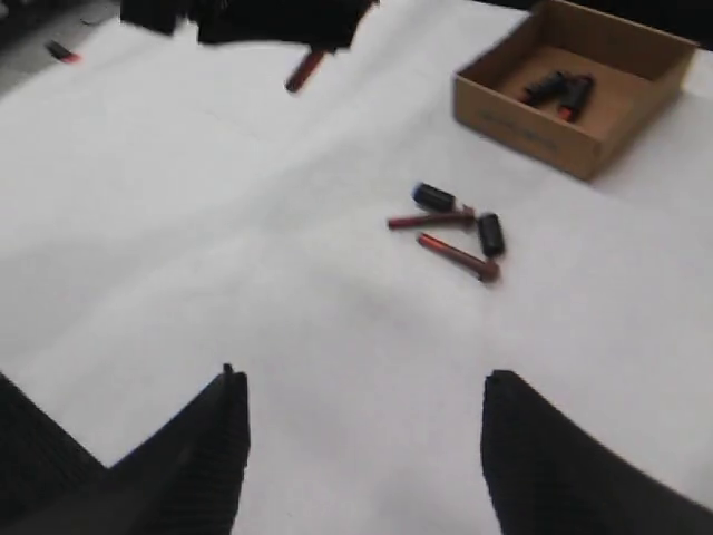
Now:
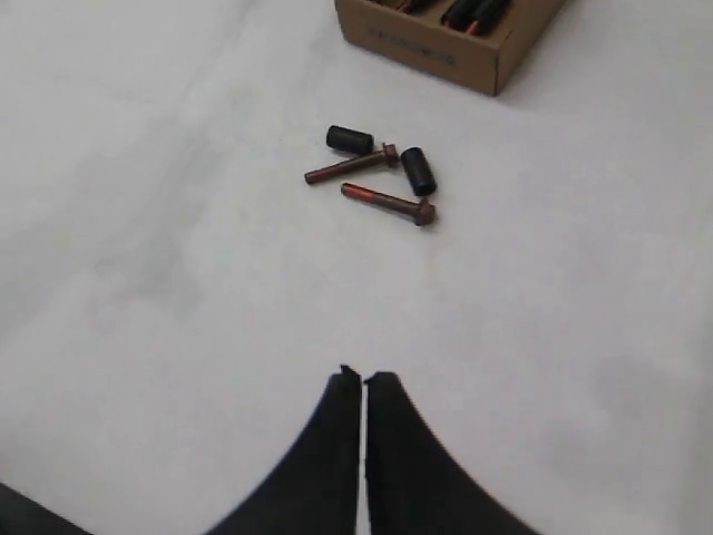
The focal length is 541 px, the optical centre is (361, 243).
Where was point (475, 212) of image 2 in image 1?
[536, 280]
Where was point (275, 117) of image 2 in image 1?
[371, 166]
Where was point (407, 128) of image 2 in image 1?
[491, 196]
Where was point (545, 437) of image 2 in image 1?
hidden
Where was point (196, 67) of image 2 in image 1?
[311, 113]
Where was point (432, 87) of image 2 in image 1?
[515, 166]
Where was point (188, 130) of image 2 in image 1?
[294, 164]
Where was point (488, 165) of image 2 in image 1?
[555, 242]
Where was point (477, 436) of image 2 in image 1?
hidden
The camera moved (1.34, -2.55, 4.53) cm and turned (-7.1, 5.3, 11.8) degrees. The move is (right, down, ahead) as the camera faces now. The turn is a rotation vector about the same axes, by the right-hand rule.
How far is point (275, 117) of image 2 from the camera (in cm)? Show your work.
In image 1: (371, 166)
Lens distortion: small
Without the rotation = (371, 166) rotated by (7.1, -5.3, -11.8) degrees = (297, 101)
Disparity in x = 297 - 275 = 22 px
Pixels from centre = 297 - 361 = -64 px
Depth = (focal length * move right - pixels from centre * move ahead) / disparity = (541 * 1.34 - (-64) * 4.53) / 22 = (724.94 - (-289.92)) / 22 = 1014.86 / 22 = 46.1 cm
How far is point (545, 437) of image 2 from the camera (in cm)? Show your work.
In image 1: hidden, so can't triangulate
Estimated depth ≈ 31.3 cm
